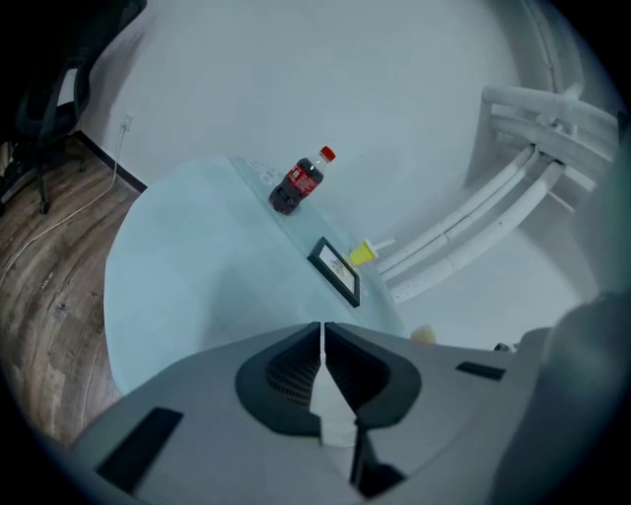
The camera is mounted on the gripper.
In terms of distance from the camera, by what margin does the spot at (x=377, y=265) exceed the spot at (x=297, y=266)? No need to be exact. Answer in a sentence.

The spot at (x=377, y=265) sits 22 in further back.

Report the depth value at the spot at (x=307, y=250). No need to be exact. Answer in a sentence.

I'd estimate 12 in.

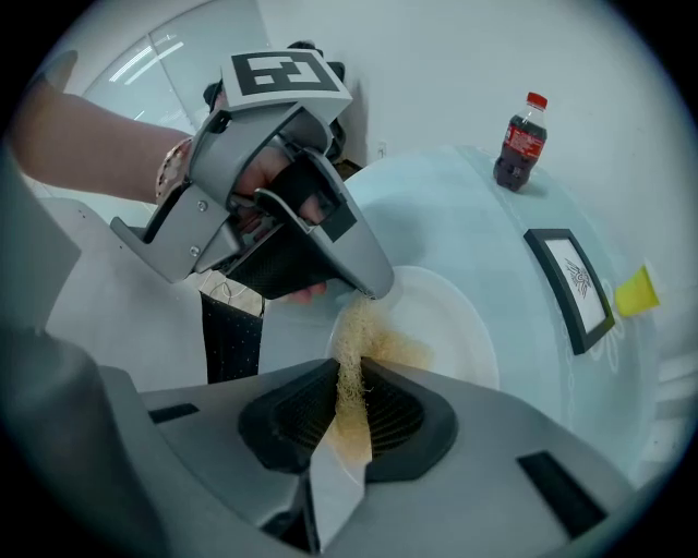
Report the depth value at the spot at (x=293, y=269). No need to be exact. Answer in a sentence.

I'd estimate 5 in.

